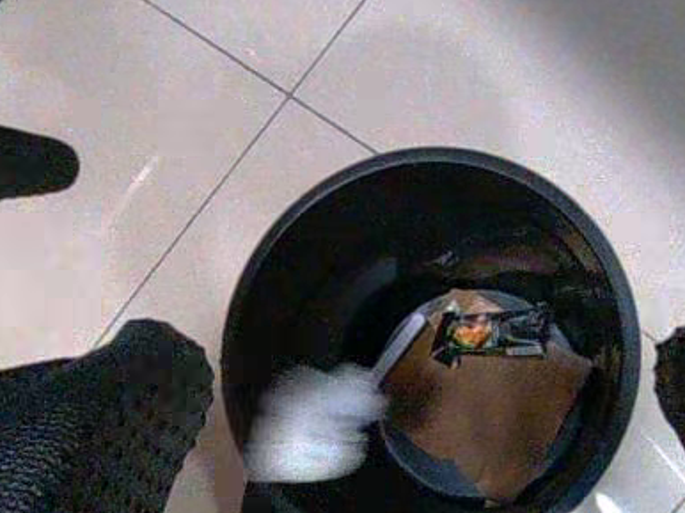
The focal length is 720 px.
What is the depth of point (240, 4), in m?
0.809
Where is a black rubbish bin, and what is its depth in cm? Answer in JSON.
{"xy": [410, 226], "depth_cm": 52.7}
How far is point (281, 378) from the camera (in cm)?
50.1
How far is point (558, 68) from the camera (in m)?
0.687
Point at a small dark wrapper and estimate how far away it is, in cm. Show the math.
Position in the image: (513, 332)
Edge pixels: (434, 339), (549, 332)
Size in the image = √((549 - 434)² + (339 - 332)²) = 115 px
Actual size ≈ 9.8 cm
Depth = focal length · actual size / size in the image = 720 · 9.8 / 115 = 61.4 cm
